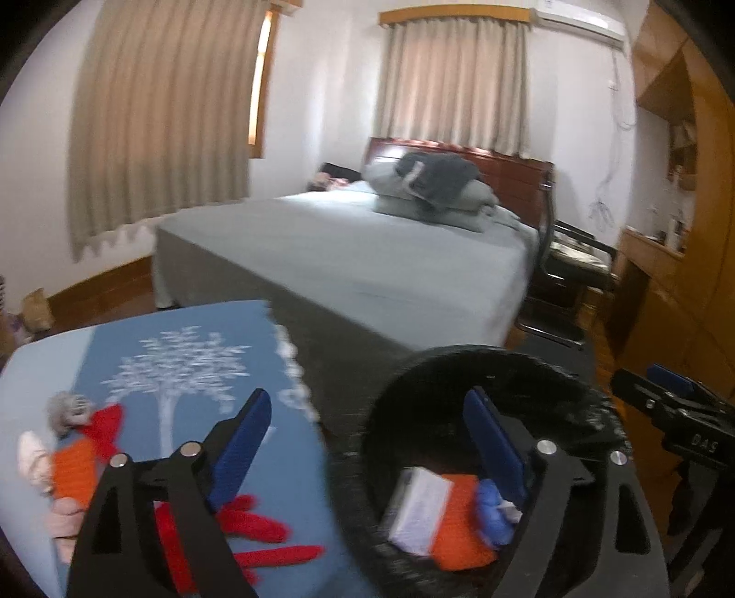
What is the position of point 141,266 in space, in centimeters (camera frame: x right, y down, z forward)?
(-166.0, -34.6, 155.6)

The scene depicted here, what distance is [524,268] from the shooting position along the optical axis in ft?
4.202

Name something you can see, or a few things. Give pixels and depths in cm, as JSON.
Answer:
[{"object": "blue cloth-covered table", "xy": [193, 331], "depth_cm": 35.2}]

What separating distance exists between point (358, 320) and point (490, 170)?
2.064m

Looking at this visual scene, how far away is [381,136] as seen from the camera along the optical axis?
2345mm

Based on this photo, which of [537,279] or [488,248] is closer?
[488,248]

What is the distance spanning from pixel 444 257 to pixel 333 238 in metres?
0.389

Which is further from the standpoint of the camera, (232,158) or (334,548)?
(232,158)

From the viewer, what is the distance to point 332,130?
8.607 ft

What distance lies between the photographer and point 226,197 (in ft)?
6.312

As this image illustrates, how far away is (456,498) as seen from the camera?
271 mm

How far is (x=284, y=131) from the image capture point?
2.181m

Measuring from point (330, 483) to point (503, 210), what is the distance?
6.805ft

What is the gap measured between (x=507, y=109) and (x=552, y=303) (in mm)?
1586

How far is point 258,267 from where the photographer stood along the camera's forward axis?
74.4cm

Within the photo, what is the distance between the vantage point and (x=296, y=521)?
164 mm

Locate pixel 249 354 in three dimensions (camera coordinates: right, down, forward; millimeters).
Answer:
(-149, 52, 333)

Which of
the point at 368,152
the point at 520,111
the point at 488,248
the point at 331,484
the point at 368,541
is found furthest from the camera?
the point at 368,152
